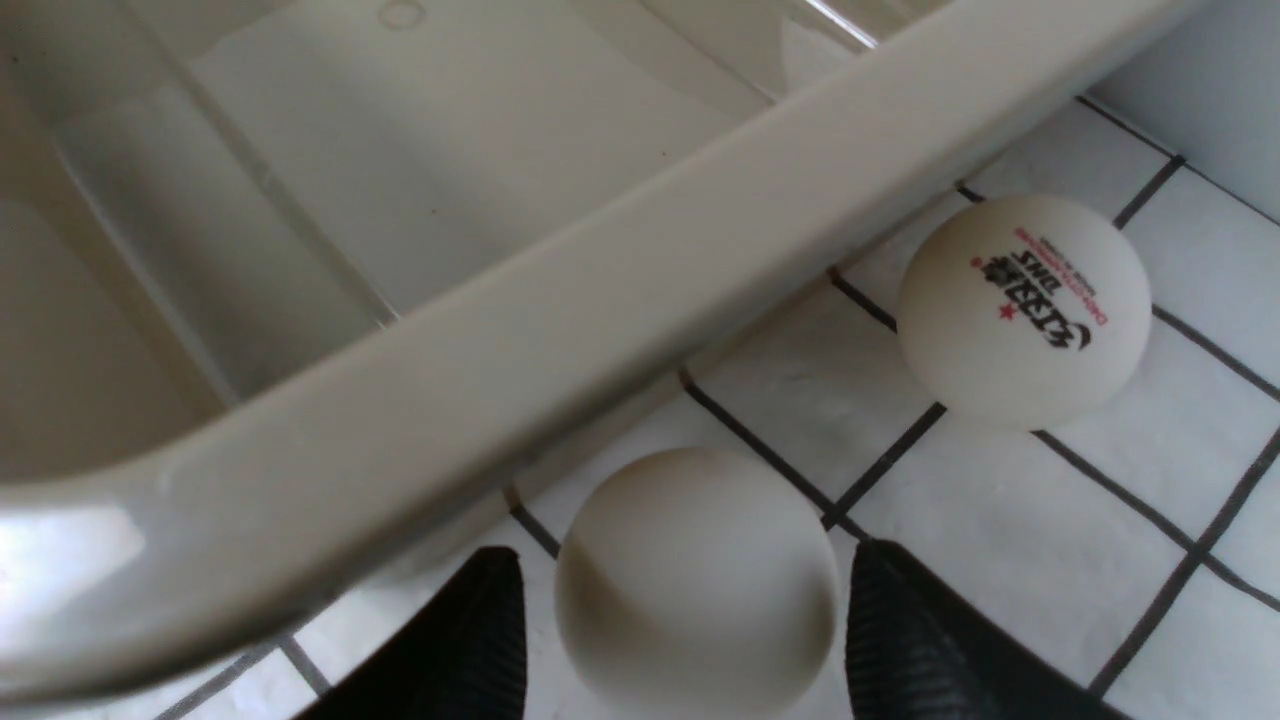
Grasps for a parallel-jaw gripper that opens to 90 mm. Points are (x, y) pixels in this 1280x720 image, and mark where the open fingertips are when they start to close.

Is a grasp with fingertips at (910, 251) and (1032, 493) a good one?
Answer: Yes

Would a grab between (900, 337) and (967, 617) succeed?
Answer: No

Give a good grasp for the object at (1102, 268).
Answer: [[845, 270], [1147, 459]]

